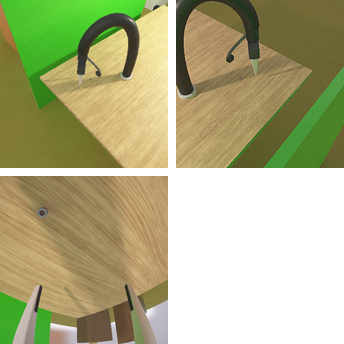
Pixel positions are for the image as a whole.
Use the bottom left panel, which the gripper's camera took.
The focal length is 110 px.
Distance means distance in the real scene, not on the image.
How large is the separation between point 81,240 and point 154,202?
0.326ft

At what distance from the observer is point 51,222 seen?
0.108m

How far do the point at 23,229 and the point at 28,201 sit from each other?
3.5cm

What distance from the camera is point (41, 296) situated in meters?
0.233

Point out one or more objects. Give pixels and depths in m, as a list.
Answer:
- nut [41,214]: 0.099 m

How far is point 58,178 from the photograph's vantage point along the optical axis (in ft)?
0.251

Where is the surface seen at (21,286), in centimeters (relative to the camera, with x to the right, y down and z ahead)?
(-13.6, 5.8, 20.3)

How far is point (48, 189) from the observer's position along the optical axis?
0.083 metres

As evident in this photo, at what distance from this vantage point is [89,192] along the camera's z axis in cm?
8.8

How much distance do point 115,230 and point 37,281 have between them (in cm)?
16.1

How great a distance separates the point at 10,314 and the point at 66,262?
467 mm

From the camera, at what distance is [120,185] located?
8.2 cm

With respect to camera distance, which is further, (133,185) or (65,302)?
(65,302)

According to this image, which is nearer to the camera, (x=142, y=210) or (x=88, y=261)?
(x=142, y=210)

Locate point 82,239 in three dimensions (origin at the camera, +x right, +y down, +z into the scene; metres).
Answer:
(-0.002, -0.024, 0.127)

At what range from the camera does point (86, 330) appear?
172.2 cm

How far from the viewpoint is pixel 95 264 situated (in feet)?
0.521
